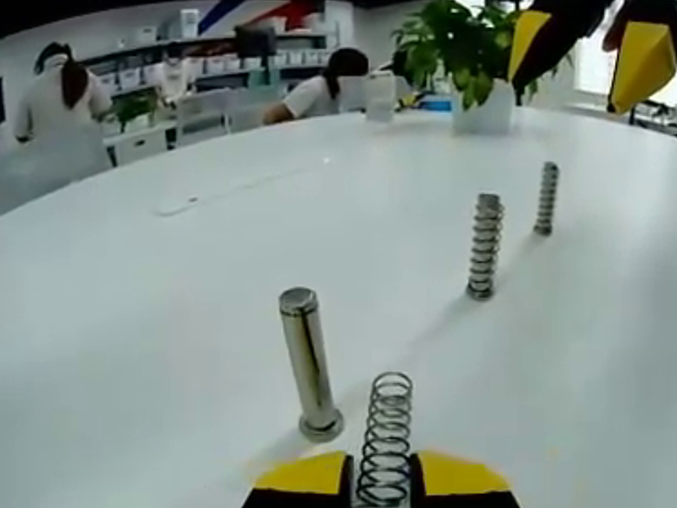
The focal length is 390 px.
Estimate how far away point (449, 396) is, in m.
0.150
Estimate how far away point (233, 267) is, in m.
0.256
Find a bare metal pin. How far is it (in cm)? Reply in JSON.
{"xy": [302, 361], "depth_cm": 11.5}
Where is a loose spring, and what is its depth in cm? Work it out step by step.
Position in the image: (385, 443)
Edge pixels: (363, 439), (409, 441)
Span in the image = √((409 − 363)² + (441 − 439)²) = 46 px
Physical span ≈ 1.6 cm
Depth = focal length × physical span / span in the image = 390 × 1.6 / 46 = 13.6 cm
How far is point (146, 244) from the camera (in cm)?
30.4
